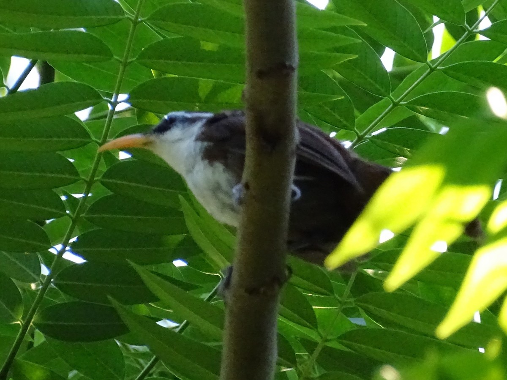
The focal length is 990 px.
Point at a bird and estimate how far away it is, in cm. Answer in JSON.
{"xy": [223, 165], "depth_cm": 49.9}
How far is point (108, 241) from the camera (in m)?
0.47
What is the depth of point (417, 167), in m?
0.24
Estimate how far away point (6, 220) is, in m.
0.47
